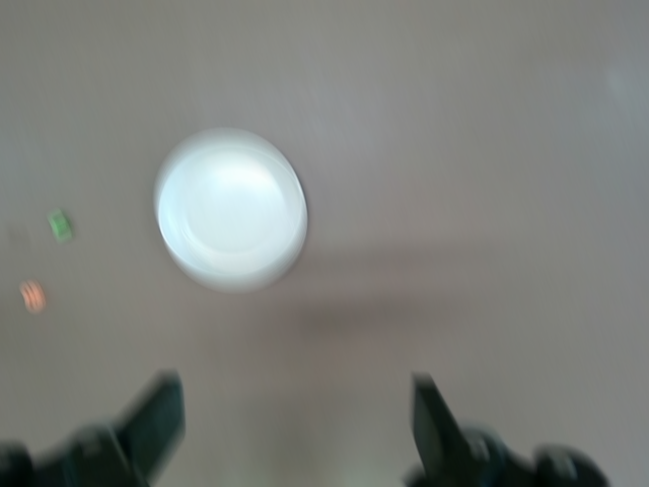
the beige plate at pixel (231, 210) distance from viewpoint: 54 centimetres
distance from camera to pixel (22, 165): 54 centimetres
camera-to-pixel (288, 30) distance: 51 centimetres
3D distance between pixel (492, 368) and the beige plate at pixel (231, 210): 44 centimetres
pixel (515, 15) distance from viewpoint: 50 centimetres
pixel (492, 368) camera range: 57 centimetres
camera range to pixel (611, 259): 55 centimetres
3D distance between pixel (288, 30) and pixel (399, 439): 60 centimetres
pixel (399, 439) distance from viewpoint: 59 centimetres
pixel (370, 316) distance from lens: 56 centimetres
